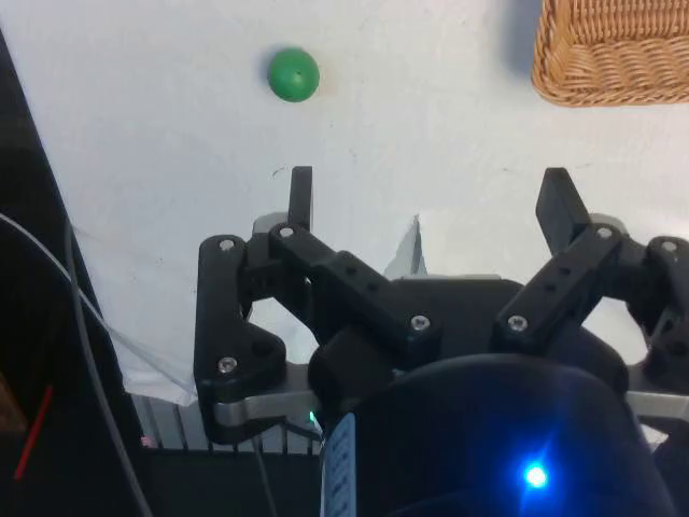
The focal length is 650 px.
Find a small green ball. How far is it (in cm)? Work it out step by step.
Pixel: (293, 70)
Opposite edges: (293, 49), (293, 101)
Apparent size = 101 - 49 = 52 px
Actual size: about 4.2 cm
Depth = focal length * actual size / apparent size = 650 * 4.2 / 52 = 52.5 cm
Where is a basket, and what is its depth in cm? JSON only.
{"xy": [606, 53], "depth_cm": 53.3}
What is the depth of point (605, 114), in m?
0.60
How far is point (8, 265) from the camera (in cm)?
118.2
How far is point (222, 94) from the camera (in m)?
0.59
